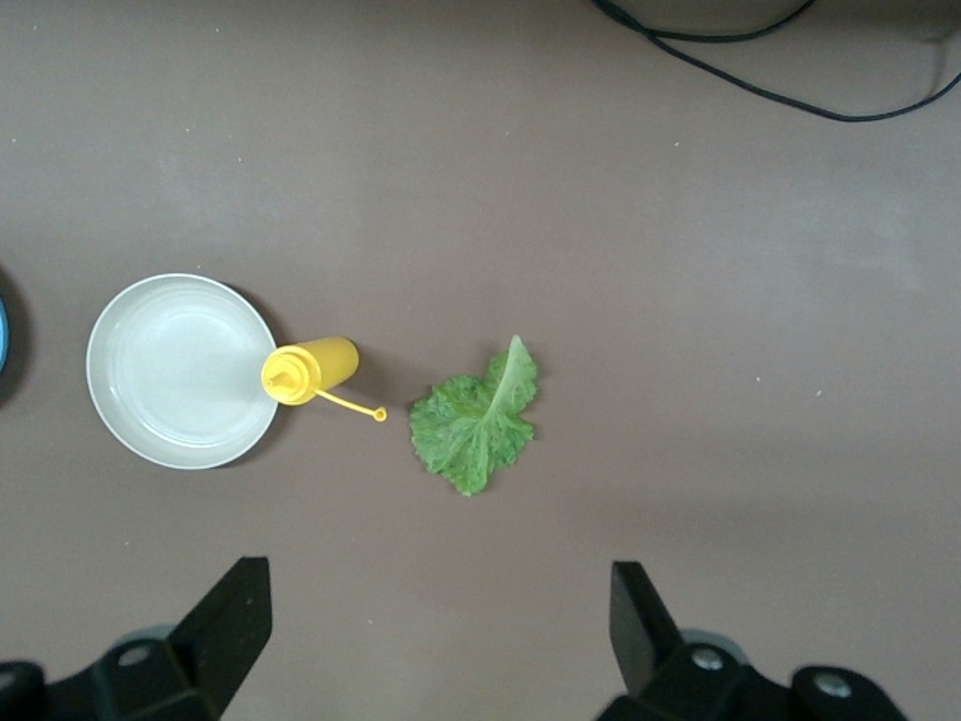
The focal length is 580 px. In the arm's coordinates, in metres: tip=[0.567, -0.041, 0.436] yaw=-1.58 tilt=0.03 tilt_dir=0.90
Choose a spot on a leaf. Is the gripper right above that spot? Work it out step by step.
Leaf: pixel (469, 428)
Where the gripper would land: (480, 380)
Offset right in the picture: about -0.012 m
Offset up in the picture: about -0.047 m
Picture right, in the arm's axes = (cos(yaw), sin(yaw)) = (cos(-1.58), sin(-1.58)) = (-0.009, -1.000)
Picture up, in the arm's axes = (-sin(yaw), cos(yaw)) = (1.000, -0.009)
Move = offset right * picture right + offset up * picture up = -0.012 * (-0.009, -1.000) + (-0.047) * (1.000, -0.009) = (-0.047, 0.012) m
New position = tip + move = (0.567, -0.041) + (-0.047, 0.012) = (0.520, -0.029) m
Distance to move = sqrt((-0.047)^2 + 0.012^2) = 0.049 m
Lined up (within 0.02 m)? 0.049 >= 0.02, so no
